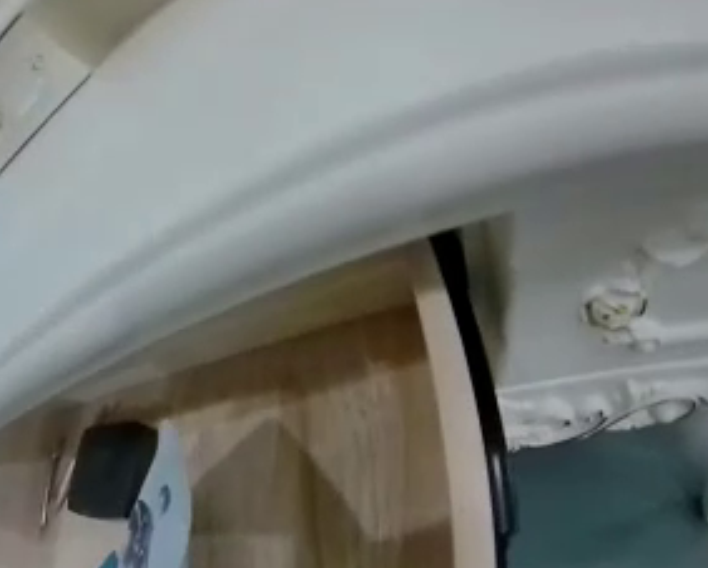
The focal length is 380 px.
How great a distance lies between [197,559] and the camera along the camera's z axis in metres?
0.158

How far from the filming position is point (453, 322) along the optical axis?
0.391 feet

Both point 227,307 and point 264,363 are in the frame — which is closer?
point 227,307

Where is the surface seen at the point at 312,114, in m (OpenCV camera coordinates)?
(-0.007, -0.039, 0.093)

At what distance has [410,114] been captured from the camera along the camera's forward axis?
81mm

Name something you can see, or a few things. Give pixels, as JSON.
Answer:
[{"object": "blue-and-white makeup packet", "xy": [141, 534]}]

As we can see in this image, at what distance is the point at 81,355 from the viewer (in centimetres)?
9.0

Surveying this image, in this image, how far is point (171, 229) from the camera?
87 millimetres

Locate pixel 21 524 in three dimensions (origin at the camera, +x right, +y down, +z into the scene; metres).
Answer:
(-0.242, 0.172, 0.170)

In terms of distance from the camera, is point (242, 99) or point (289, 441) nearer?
point (242, 99)

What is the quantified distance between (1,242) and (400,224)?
8.54 inches

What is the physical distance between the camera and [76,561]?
16.9 centimetres

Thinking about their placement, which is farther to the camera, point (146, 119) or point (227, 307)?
point (146, 119)

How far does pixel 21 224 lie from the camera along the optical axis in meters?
0.156

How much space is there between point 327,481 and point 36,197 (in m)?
0.218

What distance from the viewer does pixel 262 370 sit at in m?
0.218

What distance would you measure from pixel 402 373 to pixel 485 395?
0.077m

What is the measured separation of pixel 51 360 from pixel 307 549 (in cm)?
14.5
